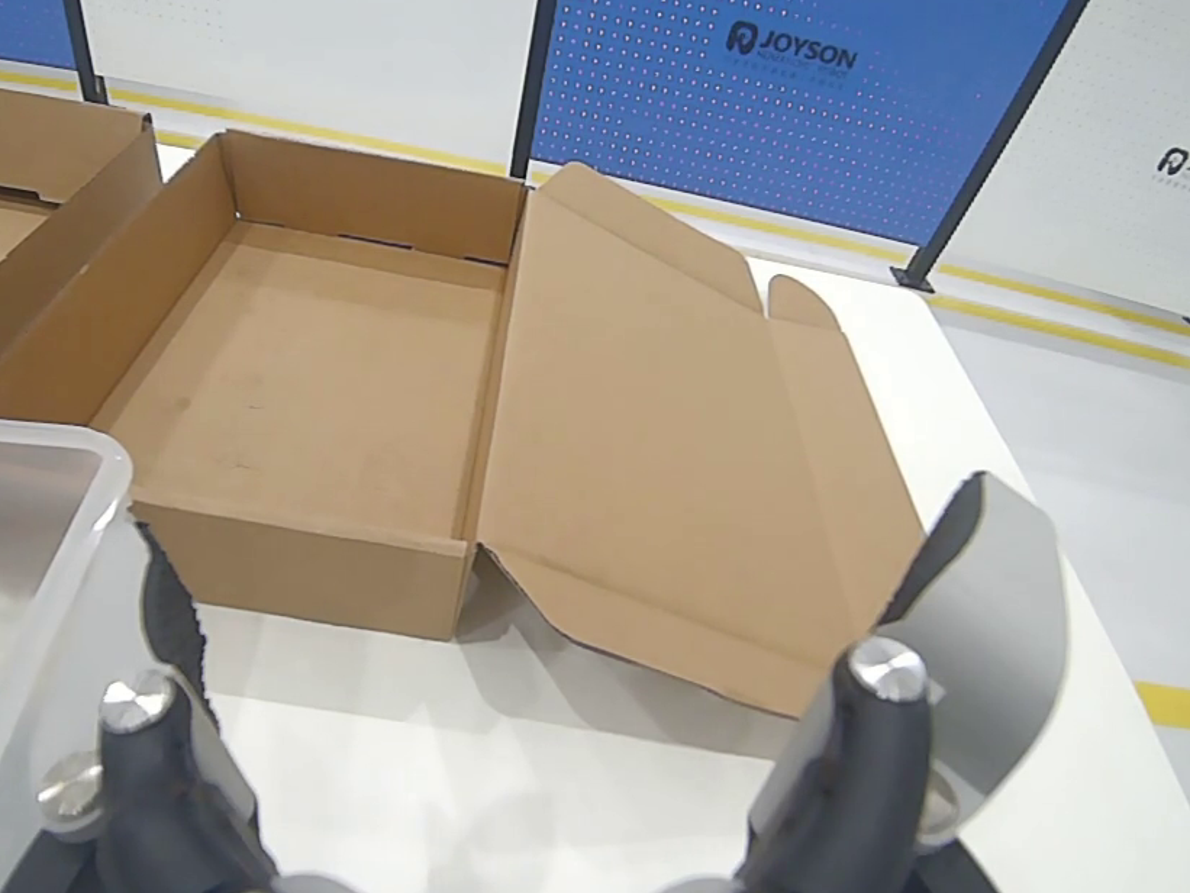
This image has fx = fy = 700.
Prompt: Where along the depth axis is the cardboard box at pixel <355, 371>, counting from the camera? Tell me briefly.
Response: 416 mm.

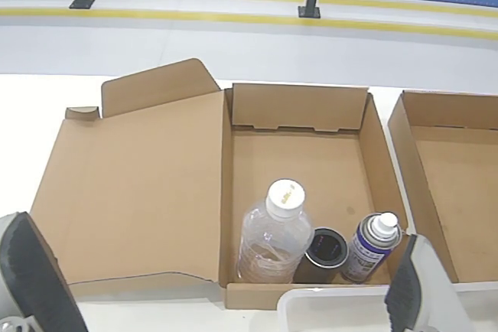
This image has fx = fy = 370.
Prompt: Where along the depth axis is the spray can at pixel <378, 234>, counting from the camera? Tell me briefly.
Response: 370 mm.

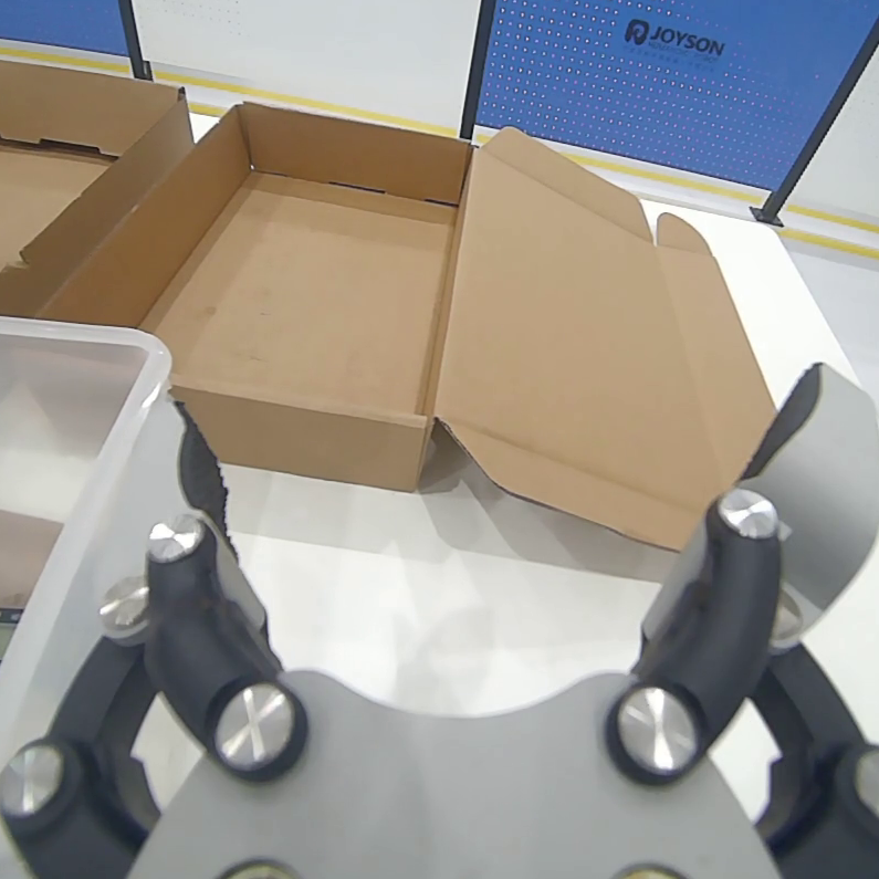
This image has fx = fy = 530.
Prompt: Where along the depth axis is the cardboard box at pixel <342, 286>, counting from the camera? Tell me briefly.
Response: 415 mm.

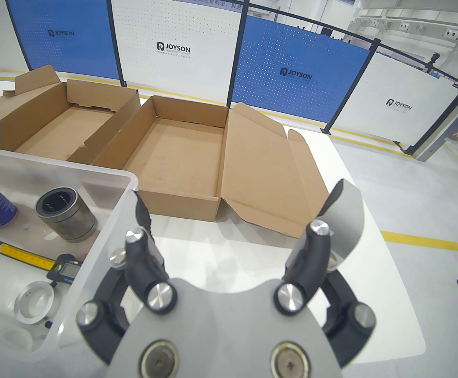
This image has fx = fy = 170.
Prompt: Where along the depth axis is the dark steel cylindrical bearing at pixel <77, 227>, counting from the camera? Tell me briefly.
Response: 228 mm.

